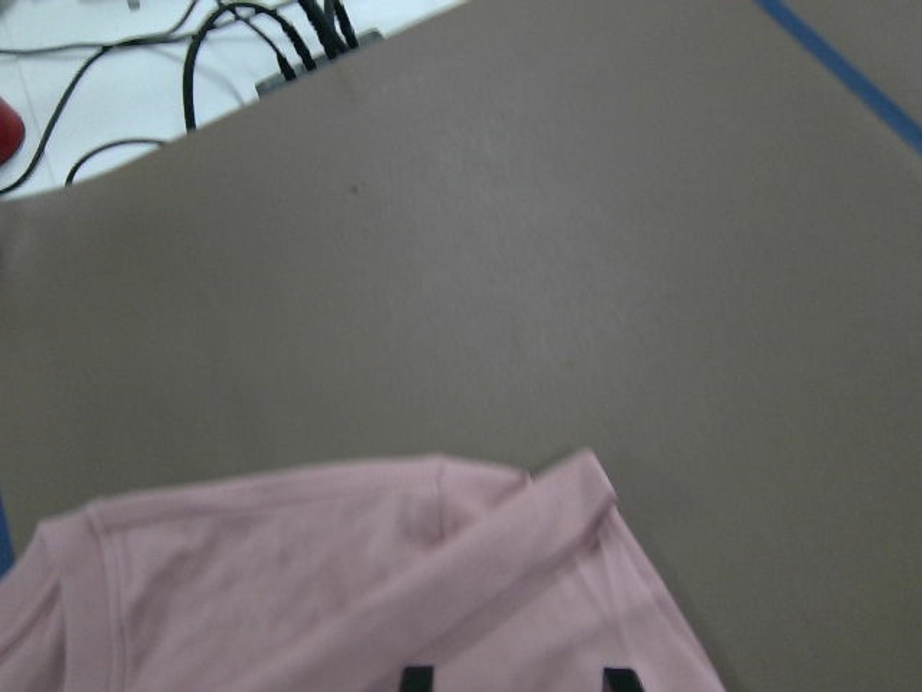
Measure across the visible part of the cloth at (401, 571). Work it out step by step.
True size ≈ 23.3 cm
Opposite edges: (12, 571), (654, 571)
Size in pixels = 654 − 12 = 642 px
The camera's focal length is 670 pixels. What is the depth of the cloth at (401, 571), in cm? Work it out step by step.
Distance = focal length × true size ÷ size in pixels = 670 × 23.3 ÷ 642 = 24.3 cm
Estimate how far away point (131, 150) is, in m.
0.46
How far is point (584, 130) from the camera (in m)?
0.30
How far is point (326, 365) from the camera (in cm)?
26.7
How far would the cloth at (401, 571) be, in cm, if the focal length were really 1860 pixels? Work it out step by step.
Distance = focal length × true size ÷ size in pixels = 1860 × 23.3 ÷ 642 = 67.5 cm
